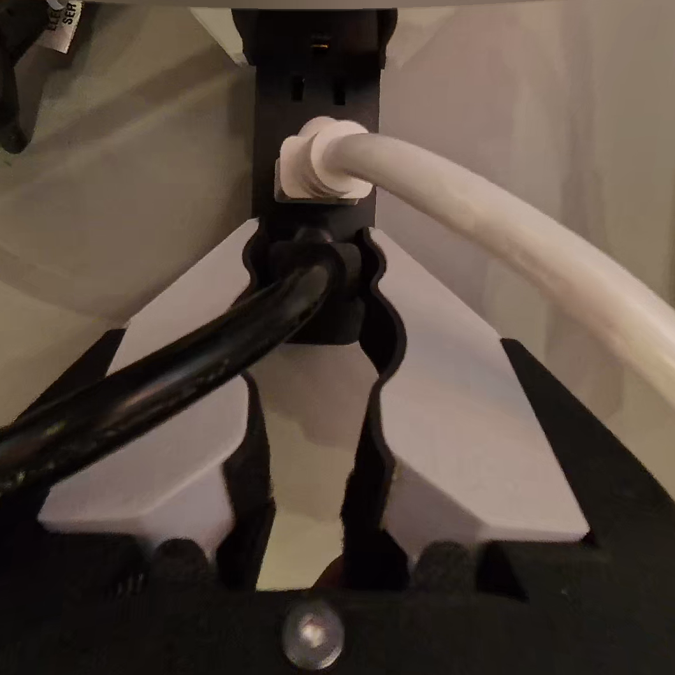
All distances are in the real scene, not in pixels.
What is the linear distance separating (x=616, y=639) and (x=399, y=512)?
0.03 m

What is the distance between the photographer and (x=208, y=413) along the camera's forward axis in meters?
0.08

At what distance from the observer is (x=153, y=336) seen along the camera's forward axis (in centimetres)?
9.1

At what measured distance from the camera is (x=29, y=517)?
0.07 m

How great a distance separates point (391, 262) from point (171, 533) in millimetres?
71

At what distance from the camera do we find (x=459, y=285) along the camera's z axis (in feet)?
0.61

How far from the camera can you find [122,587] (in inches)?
2.45

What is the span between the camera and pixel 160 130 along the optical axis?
16.8 cm

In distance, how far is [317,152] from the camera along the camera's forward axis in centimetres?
9.9

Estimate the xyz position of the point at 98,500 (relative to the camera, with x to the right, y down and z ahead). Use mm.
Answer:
(-31, 20, 67)

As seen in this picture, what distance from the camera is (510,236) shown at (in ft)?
0.23

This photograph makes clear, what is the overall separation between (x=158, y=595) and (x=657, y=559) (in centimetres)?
5.7

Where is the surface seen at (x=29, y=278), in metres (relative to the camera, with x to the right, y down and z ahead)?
(-0.108, -0.021, 0.171)

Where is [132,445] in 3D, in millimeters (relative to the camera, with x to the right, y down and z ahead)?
(-29, 15, 73)

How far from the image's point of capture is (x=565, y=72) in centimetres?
17.8

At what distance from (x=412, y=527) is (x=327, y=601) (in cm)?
2.2
